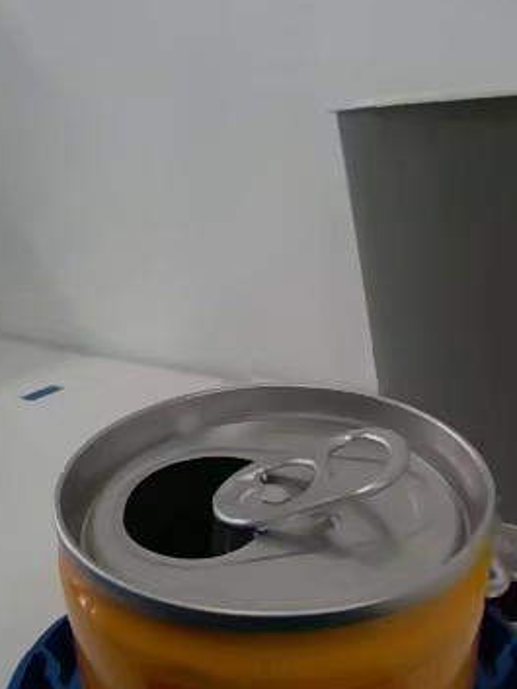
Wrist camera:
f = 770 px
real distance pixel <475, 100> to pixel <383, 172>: 5.4 centimeters
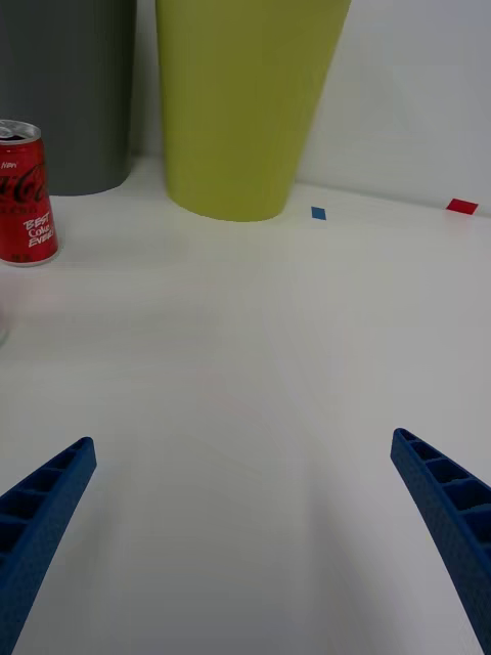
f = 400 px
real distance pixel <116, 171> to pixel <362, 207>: 34.2 centimeters
